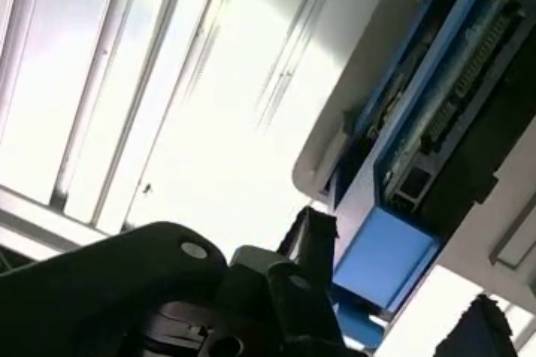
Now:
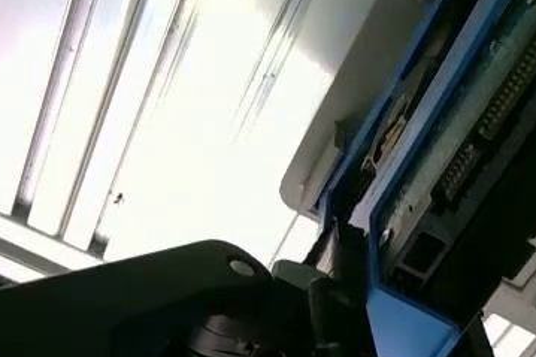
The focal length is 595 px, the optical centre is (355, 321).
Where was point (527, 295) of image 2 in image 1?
[522, 274]
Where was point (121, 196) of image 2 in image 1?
[149, 187]
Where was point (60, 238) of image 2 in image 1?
[93, 225]
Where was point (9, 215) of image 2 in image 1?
[47, 205]
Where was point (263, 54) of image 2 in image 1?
[280, 55]
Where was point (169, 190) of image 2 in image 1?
[193, 181]
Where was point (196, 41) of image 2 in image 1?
[218, 44]
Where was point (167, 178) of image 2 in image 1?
[191, 170]
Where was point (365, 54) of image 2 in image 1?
[370, 54]
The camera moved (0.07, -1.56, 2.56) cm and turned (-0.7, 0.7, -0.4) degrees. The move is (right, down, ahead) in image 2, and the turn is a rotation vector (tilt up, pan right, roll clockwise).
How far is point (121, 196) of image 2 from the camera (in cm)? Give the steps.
Match in image 1: (149, 187)
Lens distortion: small
Without the rotation = (149, 187) rotated by (0.7, -0.7, 0.4) degrees = (141, 177)
Disparity in x = 141 - 121 = 20 px
Pixels from centre = 141 - 355 = -214 px
Depth = (focal length × move right - pixels from centre × move ahead) / disparity = (595 × 0.07 - (-214) × 2.56) / 20 = (41.65 - (-547.84)) / 20 = 589.49 / 20 = 29.5 cm
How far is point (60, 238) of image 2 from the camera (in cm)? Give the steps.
Match in image 1: (93, 225)
Lens distortion: small
Without the rotation = (93, 225) rotated by (0.7, -0.7, 0.4) degrees = (84, 215)
Disparity in x = 84 - 60 = 24 px
Pixels from centre = 84 - 355 = -271 px
Depth = (focal length × move right - pixels from centre × move ahead) / disparity = (595 × 0.07 - (-271) × 2.56) / 24 = (41.65 - (-693.76)) / 24 = 735.41 / 24 = 30.6 cm
